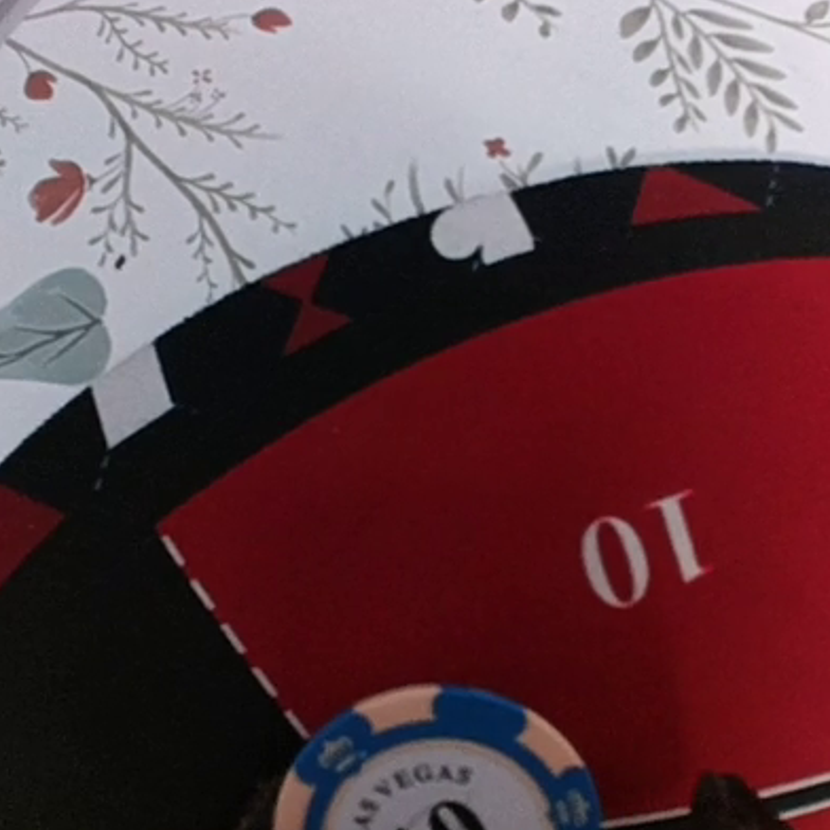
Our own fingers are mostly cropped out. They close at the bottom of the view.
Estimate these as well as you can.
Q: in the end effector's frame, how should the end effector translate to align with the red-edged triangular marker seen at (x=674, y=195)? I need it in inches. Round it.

1 inch right and 3 inches up.

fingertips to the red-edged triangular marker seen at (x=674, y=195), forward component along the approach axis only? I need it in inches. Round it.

2 inches.

